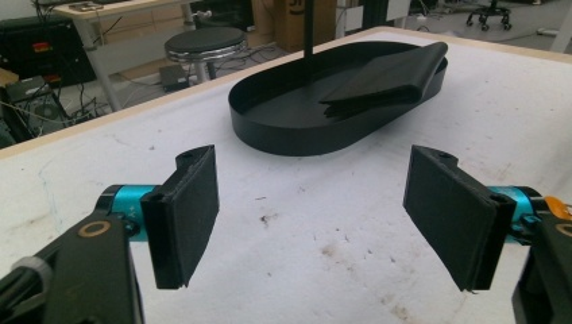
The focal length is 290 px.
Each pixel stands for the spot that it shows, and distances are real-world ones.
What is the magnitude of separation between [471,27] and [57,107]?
3409mm

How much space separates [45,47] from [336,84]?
2457 mm

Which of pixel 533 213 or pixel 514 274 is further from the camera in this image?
pixel 514 274

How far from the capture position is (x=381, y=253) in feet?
0.595

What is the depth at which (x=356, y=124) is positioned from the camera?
10.53 inches

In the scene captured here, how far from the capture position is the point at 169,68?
222.1 cm

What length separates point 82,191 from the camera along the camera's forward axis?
0.247 m

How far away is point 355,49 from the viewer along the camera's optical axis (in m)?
0.440

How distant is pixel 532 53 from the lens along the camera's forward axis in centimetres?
49.0

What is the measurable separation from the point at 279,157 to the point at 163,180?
4.07 inches

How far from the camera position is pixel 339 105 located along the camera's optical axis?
28.3cm

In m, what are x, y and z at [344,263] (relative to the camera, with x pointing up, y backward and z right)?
(-0.062, -0.177, 0.035)

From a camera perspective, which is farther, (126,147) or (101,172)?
(126,147)

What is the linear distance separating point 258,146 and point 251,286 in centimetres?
13.8

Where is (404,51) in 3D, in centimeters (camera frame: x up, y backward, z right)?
(14.6, -38.7, 15.6)

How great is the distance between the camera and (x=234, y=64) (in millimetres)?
2405

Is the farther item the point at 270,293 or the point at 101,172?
the point at 101,172

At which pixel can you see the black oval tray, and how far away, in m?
(270, 127), 0.254 m
